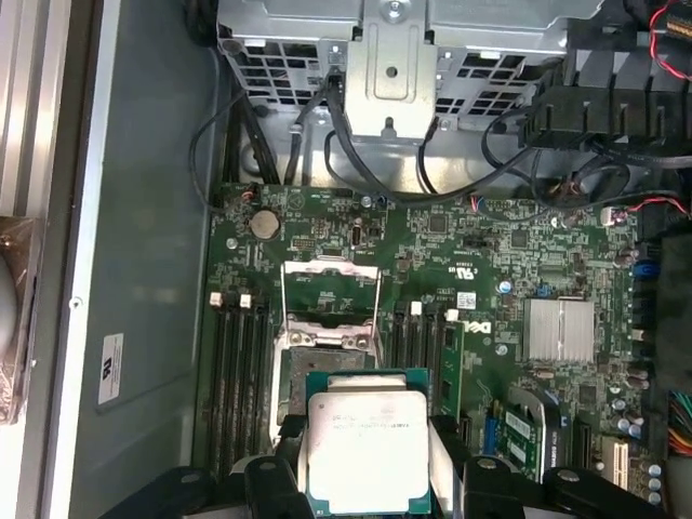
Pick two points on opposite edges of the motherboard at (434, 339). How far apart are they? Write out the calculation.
Real size ≈ 30.2 cm
Edge pixels: (201, 326), (631, 351)
Apparent size = √((631 - 201)² + (351 - 326)²) = 431 px
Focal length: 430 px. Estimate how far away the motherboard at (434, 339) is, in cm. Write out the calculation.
Distance = focal length × real size / apparent size = 430 × 30.2 / 431 = 30.1 cm
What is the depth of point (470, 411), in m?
0.297
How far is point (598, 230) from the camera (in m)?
0.303
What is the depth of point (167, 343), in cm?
25.3
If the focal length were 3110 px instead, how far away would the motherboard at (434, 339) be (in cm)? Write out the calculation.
Distance = focal length × real size / apparent size = 3110 × 30.2 / 431 = 217.9 cm
